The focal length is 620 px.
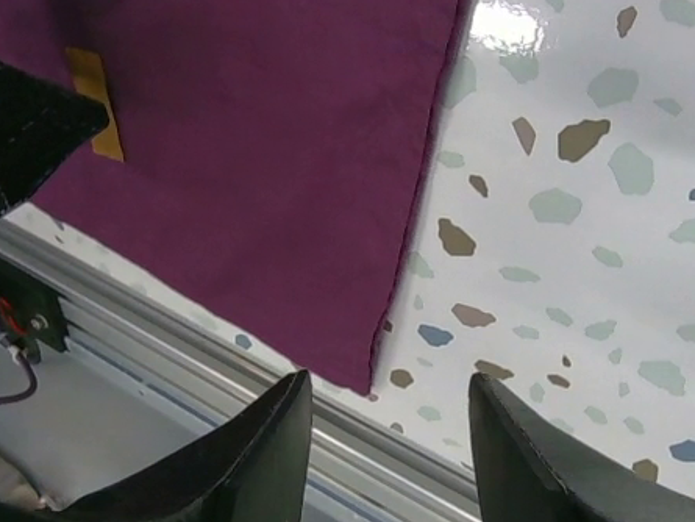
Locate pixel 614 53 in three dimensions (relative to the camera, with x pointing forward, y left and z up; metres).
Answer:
(0.187, -0.082, 0.063)

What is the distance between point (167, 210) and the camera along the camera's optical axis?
1.168 feet

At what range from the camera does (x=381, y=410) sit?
1.134 feet

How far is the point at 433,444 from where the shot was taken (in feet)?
1.10

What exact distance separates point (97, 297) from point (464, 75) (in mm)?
360

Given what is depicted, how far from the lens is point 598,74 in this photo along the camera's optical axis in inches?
7.57

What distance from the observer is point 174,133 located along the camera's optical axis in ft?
1.04

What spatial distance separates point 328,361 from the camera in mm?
336

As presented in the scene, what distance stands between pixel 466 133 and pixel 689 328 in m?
0.11

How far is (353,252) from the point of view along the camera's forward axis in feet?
0.94

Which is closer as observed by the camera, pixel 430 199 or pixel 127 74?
pixel 430 199

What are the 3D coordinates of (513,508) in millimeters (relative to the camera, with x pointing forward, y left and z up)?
(92, -26, -39)

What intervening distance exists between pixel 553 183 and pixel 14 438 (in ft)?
2.67

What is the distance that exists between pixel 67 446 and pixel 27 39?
19.62 inches

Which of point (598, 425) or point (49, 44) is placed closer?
point (598, 425)

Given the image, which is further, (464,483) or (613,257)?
(464,483)

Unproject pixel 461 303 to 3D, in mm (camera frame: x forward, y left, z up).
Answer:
(272, -51, -19)

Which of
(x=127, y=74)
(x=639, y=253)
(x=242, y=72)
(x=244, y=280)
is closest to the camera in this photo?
(x=639, y=253)

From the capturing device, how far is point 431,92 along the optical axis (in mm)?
221

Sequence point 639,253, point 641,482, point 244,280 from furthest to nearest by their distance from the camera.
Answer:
point 244,280 → point 639,253 → point 641,482

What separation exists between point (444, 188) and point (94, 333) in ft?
1.20

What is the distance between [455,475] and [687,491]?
126 millimetres

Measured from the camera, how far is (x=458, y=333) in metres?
0.28
